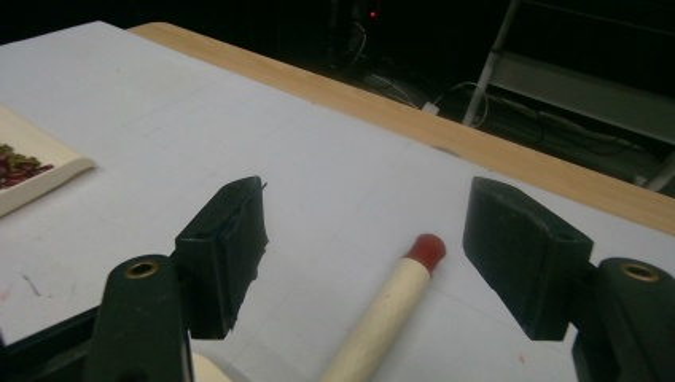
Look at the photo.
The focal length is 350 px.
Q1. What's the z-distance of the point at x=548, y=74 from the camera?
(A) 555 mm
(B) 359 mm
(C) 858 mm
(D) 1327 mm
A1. (D) 1327 mm

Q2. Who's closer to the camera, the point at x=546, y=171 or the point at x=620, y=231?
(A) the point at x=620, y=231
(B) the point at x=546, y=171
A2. (A) the point at x=620, y=231

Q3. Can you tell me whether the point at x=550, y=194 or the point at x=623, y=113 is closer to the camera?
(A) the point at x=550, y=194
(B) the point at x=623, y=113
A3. (A) the point at x=550, y=194

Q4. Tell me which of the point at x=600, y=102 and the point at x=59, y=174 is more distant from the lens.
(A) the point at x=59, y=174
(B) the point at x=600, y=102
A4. (B) the point at x=600, y=102

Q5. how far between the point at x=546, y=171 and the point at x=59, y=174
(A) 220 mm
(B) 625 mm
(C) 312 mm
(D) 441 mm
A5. (D) 441 mm

